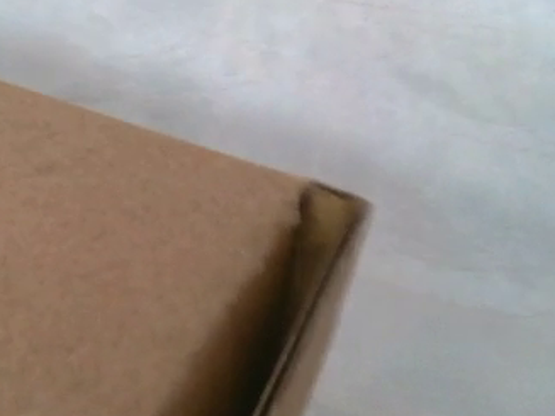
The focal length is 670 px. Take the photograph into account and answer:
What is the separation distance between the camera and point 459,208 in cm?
24.7

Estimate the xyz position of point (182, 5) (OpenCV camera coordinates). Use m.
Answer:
(-0.042, -0.087, 0.298)

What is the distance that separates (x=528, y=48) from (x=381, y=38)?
57 millimetres

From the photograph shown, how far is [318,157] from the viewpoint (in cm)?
25.6

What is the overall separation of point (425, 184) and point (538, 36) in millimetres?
89

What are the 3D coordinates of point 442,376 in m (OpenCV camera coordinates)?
(0.051, 0.052, 0.212)

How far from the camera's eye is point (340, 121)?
266 millimetres

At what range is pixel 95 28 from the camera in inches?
11.39

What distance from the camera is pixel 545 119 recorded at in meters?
0.271

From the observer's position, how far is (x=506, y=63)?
11.25 inches

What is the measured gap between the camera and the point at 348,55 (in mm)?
285

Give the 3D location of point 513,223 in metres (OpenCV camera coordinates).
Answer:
(0.080, 0.006, 0.245)

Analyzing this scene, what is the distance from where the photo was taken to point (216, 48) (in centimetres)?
28.5

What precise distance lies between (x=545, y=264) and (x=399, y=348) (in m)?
0.059

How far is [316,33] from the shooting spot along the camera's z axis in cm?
29.2

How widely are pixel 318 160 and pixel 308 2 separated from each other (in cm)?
8.4

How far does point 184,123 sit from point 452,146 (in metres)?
0.100
